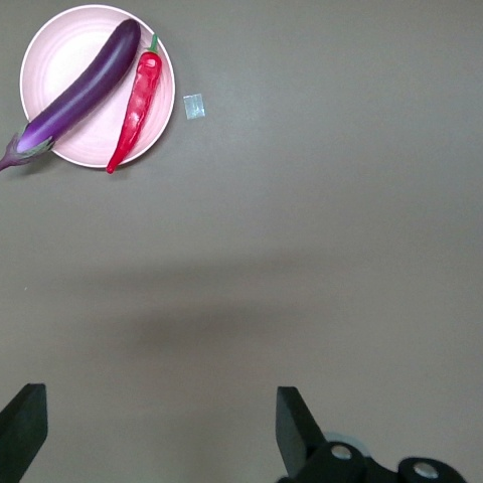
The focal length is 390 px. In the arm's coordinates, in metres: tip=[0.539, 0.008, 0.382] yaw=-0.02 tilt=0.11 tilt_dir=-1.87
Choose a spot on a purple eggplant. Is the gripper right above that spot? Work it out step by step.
Purple eggplant: pixel (110, 65)
Going straight down, the gripper lands at: (189, 238)
Error right in the picture ≈ -0.091 m
Error up in the picture ≈ 0.219 m
Picture right, in the arm's axes = (cos(yaw), sin(yaw)) = (cos(-0.02), sin(-0.02)) = (1.000, -0.020)
Picture up, in the arm's axes = (-sin(yaw), cos(yaw)) = (0.020, 1.000)
Move = error right · picture right + error up · picture up = -0.091 · (1.000, -0.020) + 0.219 · (0.020, 1.000) = (-0.087, 0.221) m
New position = tip + move = (0.539, 0.008) + (-0.087, 0.221) = (0.452, 0.229) m
Length of the move = √((-0.087)² + 0.221²) = 0.238 m
Lined up (within 0.02 m)? 0.238 ≥ 0.02, so no
